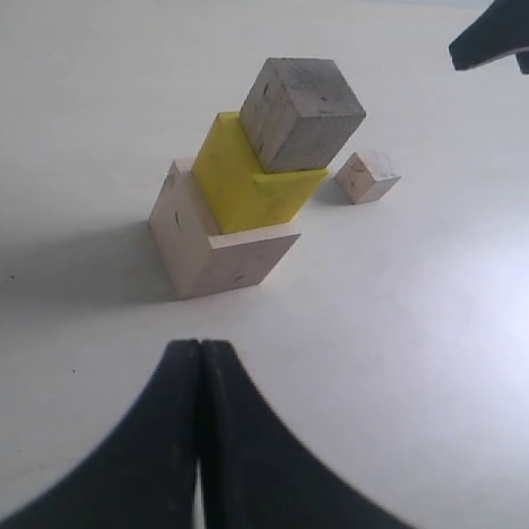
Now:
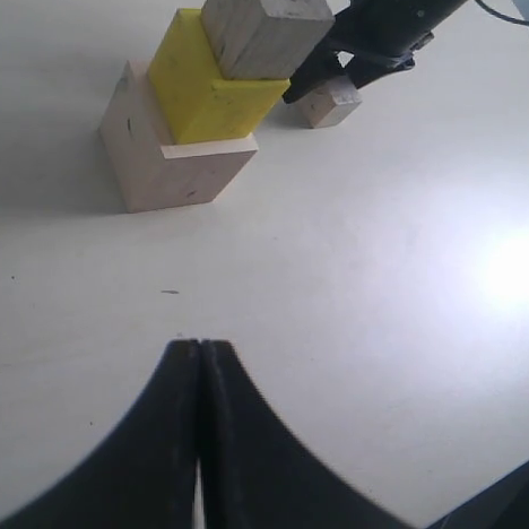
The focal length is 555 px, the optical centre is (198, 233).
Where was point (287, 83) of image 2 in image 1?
[325, 171]
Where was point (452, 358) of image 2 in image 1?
[525, 436]
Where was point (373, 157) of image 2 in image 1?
[419, 229]
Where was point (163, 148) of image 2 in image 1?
[210, 238]
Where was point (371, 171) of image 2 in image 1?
[418, 242]
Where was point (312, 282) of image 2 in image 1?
[368, 360]
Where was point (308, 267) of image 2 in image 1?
[362, 345]
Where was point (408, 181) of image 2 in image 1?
[458, 250]
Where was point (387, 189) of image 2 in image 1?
[436, 260]
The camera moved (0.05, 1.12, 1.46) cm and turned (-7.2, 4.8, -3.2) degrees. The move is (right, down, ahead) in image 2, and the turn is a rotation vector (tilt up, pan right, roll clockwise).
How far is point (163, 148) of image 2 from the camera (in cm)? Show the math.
In image 1: (210, 238)
Lens distortion: small
Without the rotation = (210, 238) rotated by (7.2, -4.8, 3.2) degrees = (165, 167)
Disparity in y = 167 - 148 = 19 px
Pixels from centre = 167 - 233 = -66 px
Depth = (focal length * move down - pixels from centre * move ahead) / disparity = (555 * 1.12 - (-66) * 1.46) / 19 = (621.6 - (-96.36)) / 19 = 717.96 / 19 = 37.8 cm
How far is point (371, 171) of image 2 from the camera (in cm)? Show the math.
In image 1: (418, 242)
Lens distortion: small
Without the rotation = (418, 242) rotated by (7.2, -4.8, 3.2) degrees = (368, 183)
Disparity in y = 183 - 171 = 12 px
Pixels from centre = 183 - 233 = -50 px
Depth = (focal length * move down - pixels from centre * move ahead) / disparity = (555 * 1.12 - (-50) * 1.46) / 12 = (621.6 - (-73)) / 12 = 694.6 / 12 = 57.9 cm
